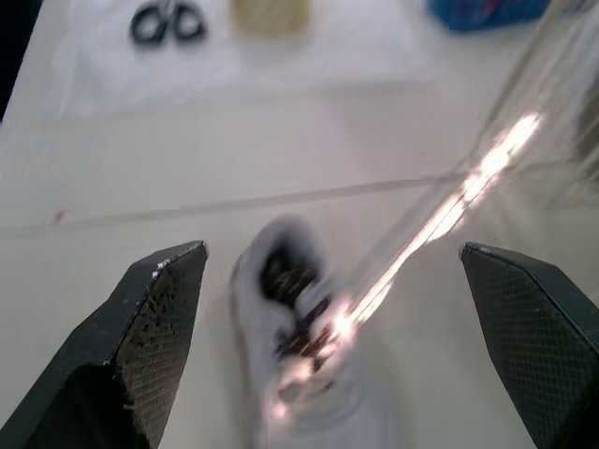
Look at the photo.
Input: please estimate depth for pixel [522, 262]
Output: 78 mm
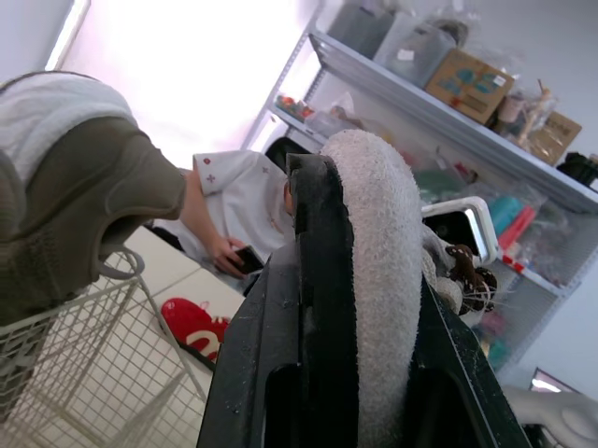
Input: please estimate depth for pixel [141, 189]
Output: 213 mm
